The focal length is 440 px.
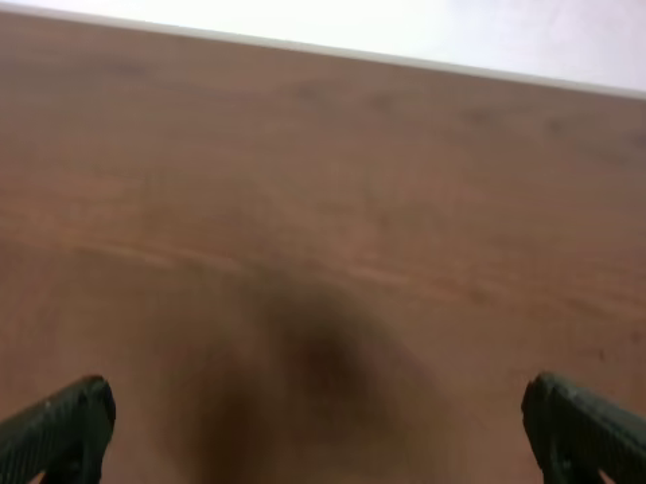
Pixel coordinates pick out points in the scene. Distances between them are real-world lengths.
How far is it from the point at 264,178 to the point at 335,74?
201 millimetres

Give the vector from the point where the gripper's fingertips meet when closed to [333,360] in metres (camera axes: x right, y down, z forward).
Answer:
(0.008, 0.046, 0.198)

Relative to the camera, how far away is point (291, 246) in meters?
0.351

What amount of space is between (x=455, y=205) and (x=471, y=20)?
0.262 m

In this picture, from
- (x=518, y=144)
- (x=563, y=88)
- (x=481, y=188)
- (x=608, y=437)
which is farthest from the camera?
(x=563, y=88)

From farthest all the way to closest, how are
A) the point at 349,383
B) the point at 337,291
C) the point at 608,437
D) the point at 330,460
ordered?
the point at 337,291 > the point at 349,383 > the point at 330,460 > the point at 608,437

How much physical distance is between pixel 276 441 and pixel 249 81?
0.386 m

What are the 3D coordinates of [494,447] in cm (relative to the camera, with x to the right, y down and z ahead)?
(10.6, 12.7, 26.9)

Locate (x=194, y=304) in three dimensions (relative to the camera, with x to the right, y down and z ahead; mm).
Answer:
(-91, 44, 309)

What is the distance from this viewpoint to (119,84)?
1.529 ft

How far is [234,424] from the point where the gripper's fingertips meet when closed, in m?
0.190

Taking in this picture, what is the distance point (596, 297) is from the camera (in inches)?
13.80

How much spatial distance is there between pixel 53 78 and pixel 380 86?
35.9 cm

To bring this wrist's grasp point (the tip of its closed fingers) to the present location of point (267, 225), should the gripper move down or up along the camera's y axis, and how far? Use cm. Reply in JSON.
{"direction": "up", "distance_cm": 4.8}

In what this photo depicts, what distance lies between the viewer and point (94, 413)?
0.088 m

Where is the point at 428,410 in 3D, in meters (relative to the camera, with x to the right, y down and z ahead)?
(0.067, 0.108, 0.278)

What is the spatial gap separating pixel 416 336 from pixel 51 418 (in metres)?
0.265

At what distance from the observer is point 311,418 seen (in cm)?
26.8

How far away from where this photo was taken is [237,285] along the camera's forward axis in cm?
32.2

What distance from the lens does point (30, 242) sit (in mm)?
328

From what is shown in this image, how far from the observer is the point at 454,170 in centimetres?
43.3

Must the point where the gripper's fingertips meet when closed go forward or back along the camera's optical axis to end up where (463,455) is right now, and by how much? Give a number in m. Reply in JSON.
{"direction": "forward", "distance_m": 0.168}

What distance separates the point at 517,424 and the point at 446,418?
4.7 centimetres

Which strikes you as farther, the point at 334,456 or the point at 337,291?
the point at 337,291

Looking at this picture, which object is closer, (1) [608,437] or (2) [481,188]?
(1) [608,437]

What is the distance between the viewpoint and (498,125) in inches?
19.31

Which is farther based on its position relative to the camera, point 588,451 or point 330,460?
point 330,460
